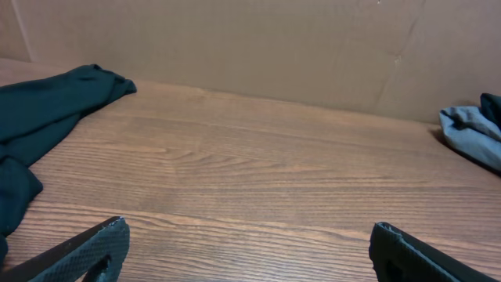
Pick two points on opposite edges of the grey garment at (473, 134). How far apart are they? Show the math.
True size ≈ 8.6 cm
Edge pixels: (464, 152), (483, 116)
Apparent size = √((483 − 464)² + (152 − 116)²) = 41 px
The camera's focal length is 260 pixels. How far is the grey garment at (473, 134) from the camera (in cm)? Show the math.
Distance = focal length × true size / apparent size = 260 × 8.6 / 41 = 54.5 cm
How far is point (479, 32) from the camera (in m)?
0.56
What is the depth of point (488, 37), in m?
0.57
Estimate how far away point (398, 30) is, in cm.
55.3
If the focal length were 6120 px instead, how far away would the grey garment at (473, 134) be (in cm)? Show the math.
Distance = focal length × true size / apparent size = 6120 × 8.6 / 41 = 1283.7 cm
